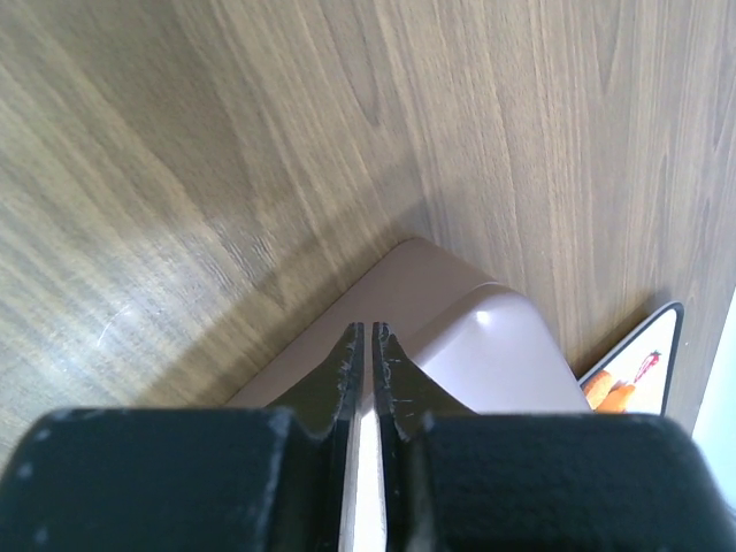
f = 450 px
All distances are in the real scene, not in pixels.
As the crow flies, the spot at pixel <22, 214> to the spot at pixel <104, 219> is 2.1 cm.
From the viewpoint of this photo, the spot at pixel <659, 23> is 25.7 cm away.
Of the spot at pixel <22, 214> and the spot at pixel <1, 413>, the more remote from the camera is the spot at pixel <1, 413>.
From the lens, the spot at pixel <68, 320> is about 15.4 cm away.
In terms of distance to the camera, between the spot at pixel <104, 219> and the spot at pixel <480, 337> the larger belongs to the spot at pixel <480, 337>.
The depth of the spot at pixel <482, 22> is 19.3 cm.
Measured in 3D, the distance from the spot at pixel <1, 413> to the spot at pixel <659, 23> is 36.8 cm.
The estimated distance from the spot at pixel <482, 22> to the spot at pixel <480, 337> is 13.5 cm.
